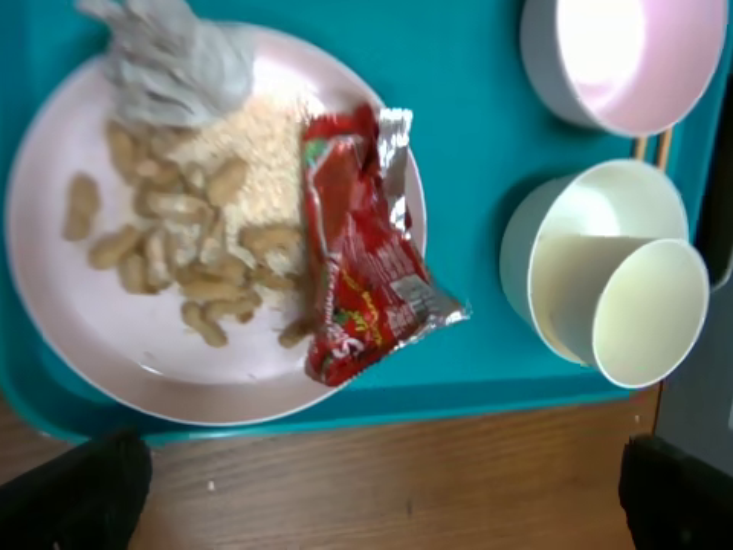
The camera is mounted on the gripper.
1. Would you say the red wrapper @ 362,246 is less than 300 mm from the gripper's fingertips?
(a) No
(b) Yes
b
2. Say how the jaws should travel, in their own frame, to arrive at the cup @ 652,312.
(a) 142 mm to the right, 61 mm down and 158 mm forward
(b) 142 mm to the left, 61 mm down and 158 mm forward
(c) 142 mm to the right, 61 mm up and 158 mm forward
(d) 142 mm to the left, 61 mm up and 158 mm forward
a
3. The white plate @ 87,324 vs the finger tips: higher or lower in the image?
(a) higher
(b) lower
a
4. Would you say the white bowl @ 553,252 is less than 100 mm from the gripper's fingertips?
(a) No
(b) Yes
a
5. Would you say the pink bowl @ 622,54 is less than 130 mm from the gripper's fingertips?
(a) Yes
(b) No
b
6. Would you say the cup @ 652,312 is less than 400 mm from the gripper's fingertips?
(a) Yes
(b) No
a
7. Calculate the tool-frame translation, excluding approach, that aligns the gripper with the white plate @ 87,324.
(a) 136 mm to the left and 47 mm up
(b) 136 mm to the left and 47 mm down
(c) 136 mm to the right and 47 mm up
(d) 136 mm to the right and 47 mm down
b
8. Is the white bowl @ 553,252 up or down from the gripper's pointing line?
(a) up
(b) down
b
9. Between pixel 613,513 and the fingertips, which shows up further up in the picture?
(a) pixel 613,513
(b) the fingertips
b
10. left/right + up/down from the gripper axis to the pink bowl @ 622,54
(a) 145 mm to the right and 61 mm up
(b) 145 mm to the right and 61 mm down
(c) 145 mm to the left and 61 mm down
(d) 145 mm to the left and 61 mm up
a
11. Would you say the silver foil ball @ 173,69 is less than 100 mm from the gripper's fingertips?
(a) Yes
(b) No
b
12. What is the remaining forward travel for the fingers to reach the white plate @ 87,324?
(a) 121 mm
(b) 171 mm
a
